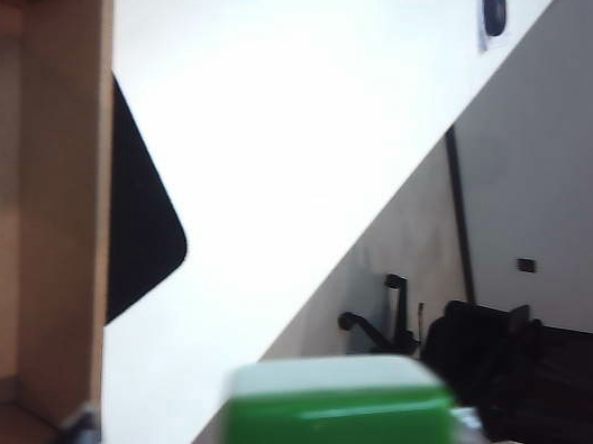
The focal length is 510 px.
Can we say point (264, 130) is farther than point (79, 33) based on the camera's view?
Yes

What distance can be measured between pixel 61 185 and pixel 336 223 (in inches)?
11.26

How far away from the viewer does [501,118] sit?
2150 millimetres

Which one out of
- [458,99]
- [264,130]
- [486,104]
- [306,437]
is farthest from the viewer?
[486,104]

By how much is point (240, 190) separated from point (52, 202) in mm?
154

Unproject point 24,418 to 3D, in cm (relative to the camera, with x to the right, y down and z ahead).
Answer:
(-12.0, 8.7, 22.6)

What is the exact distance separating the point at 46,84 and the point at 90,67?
1.22 inches

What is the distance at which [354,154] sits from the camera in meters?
0.477

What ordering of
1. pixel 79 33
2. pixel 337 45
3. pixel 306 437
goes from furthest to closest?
pixel 337 45 → pixel 79 33 → pixel 306 437

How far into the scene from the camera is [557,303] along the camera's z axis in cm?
242.9

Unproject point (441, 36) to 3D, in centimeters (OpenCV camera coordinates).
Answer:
(17.3, -22.1, 61.0)

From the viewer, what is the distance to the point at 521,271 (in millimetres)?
2447

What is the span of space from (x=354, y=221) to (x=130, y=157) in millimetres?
259

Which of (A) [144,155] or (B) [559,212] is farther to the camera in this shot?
(B) [559,212]

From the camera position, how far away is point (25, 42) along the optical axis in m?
0.223

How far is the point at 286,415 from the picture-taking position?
7.3 centimetres

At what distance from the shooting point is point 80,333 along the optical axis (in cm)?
20.7

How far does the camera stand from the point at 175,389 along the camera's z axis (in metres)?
0.327

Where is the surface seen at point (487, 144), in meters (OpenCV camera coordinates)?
(0.840, -0.343, 2.242)

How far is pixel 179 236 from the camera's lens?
1.028 ft

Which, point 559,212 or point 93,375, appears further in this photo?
point 559,212

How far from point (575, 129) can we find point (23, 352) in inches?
85.94

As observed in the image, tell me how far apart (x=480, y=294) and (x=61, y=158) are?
8.864ft
